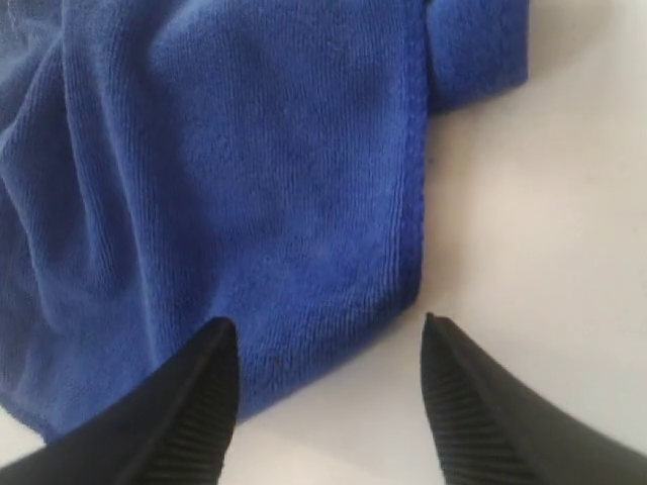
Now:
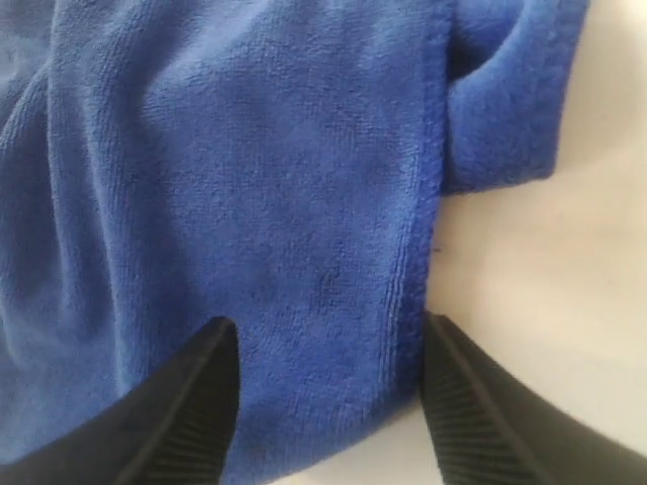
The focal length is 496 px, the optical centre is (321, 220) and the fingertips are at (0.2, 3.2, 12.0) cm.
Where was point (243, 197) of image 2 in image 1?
[246, 136]
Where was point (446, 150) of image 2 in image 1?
[428, 66]
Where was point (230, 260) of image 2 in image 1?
[240, 197]
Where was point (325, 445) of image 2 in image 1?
[336, 348]
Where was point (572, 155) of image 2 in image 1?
[545, 60]
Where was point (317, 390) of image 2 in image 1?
[325, 301]
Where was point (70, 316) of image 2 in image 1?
[98, 270]
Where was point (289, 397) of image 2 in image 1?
[300, 311]
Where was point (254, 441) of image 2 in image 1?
[272, 353]
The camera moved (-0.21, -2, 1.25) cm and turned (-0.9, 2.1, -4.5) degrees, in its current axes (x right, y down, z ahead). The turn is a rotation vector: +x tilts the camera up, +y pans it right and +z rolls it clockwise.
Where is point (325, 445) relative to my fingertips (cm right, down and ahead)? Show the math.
Match in image 1: (336, 348)
Lens distortion: small
Without the rotation = (336, 348) rotated by (0.9, -2.1, 4.5) degrees = (308, 340)
Parallax in y = 340 - 445 = -105 px
Pixels from centre = 340 - 220 = 120 px
Depth = (focal length * move down - pixels from centre * move ahead) / parallax = (496 * (-2) - 120 * 1.25) / (-105) = (-992 - 150) / (-105) = -1142 / (-105) = 10.9 cm
Right of the camera = (x - centre x) * depth / focal length = (325 - 321) * 10.9 / 496 = 0.1 cm
Down from the camera = (y - centre y) * depth / focal length = (445 - 220) * 10.9 / 496 = 4.9 cm
From the fingertips = (right, down, depth) - fingertips = (0.1, 4.9, 10.9) - (0.2, 3.2, 12.0) = (-0.1, 1.7, -1.1) cm
Between the fingers? maybe
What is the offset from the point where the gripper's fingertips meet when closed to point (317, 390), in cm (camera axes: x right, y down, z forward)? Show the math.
Match in image 1: (325, 301)
Lens distortion: small
Without the rotation = (325, 301) rotated by (0.9, -2.1, 4.5) degrees = (301, 292)
Parallax in y = 292 - 390 = -98 px
Pixels from centre = 292 - 220 = 72 px
Depth = (focal length * move down - pixels from centre * move ahead) / parallax = (496 * (-2) - 72 * 1.25) / (-98) = (-992 - 90) / (-98) = -1082 / (-98) = 11.0 cm
Right of the camera = (x - centre x) * depth / focal length = (317 - 321) * 11.0 / 496 = -0.1 cm
Down from the camera = (y - centre y) * depth / focal length = (390 - 220) * 11.0 / 496 = 3.8 cm
From the fingertips = (right, down, depth) - fingertips = (-0.1, 3.8, 11.0) - (0.2, 3.2, 12.0) = (-0.3, 0.6, -1.0) cm
Between the fingers? yes
